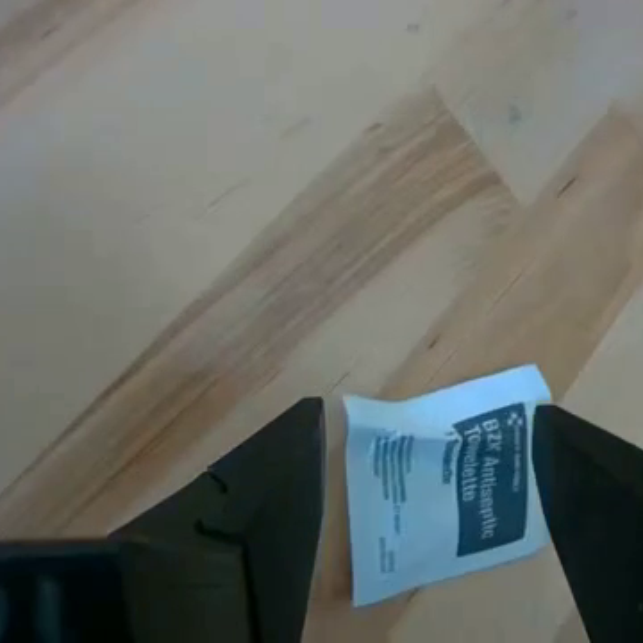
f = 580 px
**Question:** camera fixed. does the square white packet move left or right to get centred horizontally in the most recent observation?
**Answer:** left

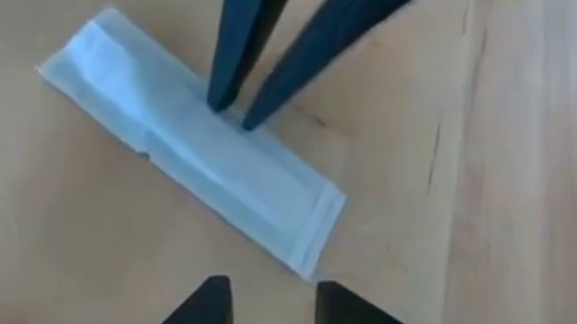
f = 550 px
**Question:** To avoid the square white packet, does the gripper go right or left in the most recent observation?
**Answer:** right

